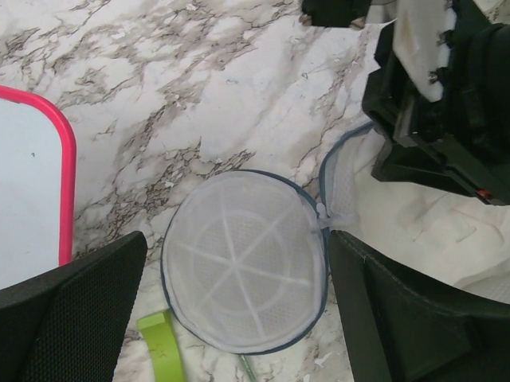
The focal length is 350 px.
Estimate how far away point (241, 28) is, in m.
0.382
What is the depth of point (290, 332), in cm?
28.9
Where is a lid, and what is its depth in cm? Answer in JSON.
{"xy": [244, 254], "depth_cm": 29.2}
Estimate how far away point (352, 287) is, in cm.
11.8
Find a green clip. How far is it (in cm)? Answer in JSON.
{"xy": [154, 326], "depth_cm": 30.5}
